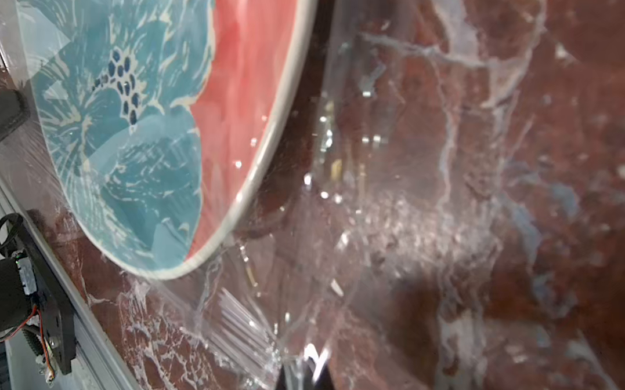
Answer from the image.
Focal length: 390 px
Between the plastic wrap @ (239, 312) and the point at (398, 358), the one that lies farther from the camera is the plastic wrap @ (239, 312).
Between the point at (254, 331) and the point at (600, 219), the one that lies farther from the camera is the point at (254, 331).
Between the point at (255, 67) and the point at (536, 189), the one that lies farther from the camera is the point at (255, 67).
The camera is separated from the point at (444, 182) by 90 mm.
The distance between the camera and the point at (441, 185) comes out to 90 mm.
From the point at (600, 219) to the plastic wrap @ (239, 312) it is 124 mm.
